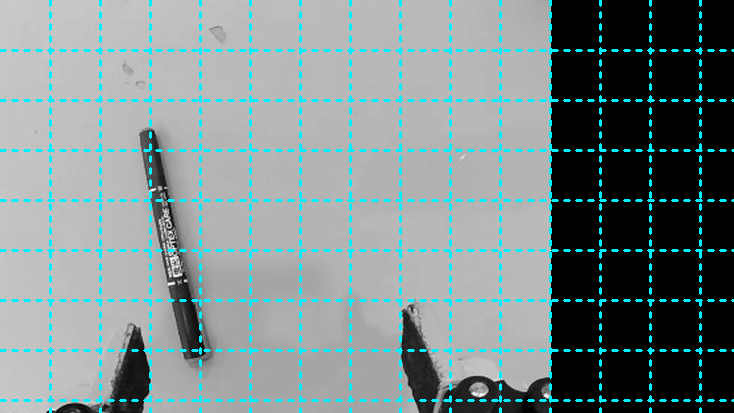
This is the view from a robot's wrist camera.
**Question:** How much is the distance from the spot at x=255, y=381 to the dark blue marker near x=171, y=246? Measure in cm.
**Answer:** 8.6cm

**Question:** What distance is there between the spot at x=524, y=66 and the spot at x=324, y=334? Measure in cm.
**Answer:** 18.7cm

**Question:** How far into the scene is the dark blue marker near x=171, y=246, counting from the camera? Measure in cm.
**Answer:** 24.7cm

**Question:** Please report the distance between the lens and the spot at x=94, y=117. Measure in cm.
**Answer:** 26.8cm

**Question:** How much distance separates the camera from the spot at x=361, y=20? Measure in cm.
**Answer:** 25.3cm

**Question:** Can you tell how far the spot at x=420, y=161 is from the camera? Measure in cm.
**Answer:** 24.4cm

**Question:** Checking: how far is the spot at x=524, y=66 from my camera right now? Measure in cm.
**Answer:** 24.0cm

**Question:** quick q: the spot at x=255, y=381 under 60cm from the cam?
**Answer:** yes

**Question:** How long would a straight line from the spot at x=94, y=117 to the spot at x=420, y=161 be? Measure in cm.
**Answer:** 18.8cm

